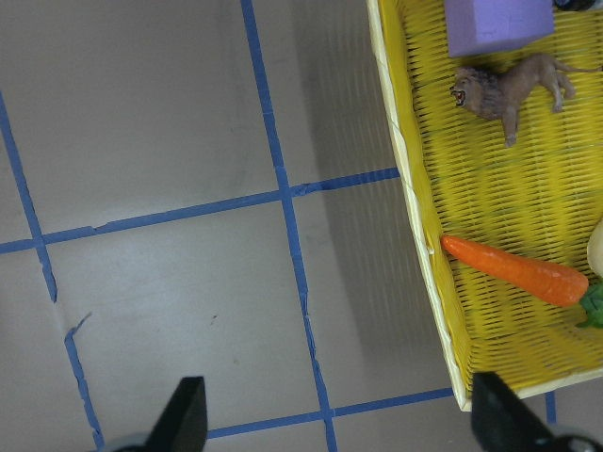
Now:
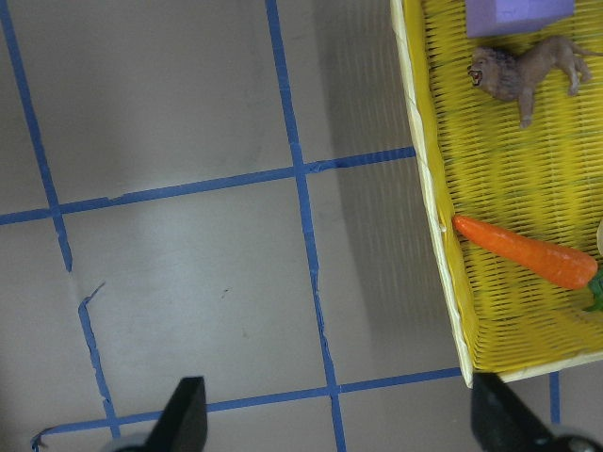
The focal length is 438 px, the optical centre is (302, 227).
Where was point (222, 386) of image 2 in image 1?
[215, 413]
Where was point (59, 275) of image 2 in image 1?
[44, 306]
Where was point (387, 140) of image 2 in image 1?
[373, 161]
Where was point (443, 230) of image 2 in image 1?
[430, 252]
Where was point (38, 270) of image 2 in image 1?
[22, 302]
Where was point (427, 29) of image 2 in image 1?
[408, 50]
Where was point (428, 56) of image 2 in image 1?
[410, 77]
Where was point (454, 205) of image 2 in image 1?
[442, 225]
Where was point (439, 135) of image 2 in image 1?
[425, 154]
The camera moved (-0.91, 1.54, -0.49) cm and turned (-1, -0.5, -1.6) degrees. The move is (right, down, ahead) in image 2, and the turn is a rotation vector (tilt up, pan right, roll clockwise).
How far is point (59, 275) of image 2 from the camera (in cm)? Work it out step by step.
Match in image 1: (44, 306)
Lens distortion: small
With the camera's turn undone = (44, 306) rotated by (1, 0.5, 1.6) degrees = (48, 291)
Shift in y = 291 - 275 = 16 px
Pixels from centre = 291 - 227 = 64 px
Depth = (focal length * move down - pixels from centre * move ahead) / shift = (438 * 1.54 - 64 * (-0.49)) / 16 = (674.52 - (-31.36)) / 16 = 705.88 / 16 = 44.1 cm
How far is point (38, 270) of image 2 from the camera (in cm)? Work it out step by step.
Match in image 1: (22, 302)
Lens distortion: small
With the camera's turn undone = (22, 302) rotated by (1, 0.5, 1.6) degrees = (26, 286)
Shift in y = 286 - 270 = 16 px
Pixels from centre = 286 - 227 = 59 px
Depth = (focal length * move down - pixels from centre * move ahead) / shift = (438 * 1.54 - 59 * (-0.49)) / 16 = (674.52 - (-28.91)) / 16 = 703.43 / 16 = 44.0 cm
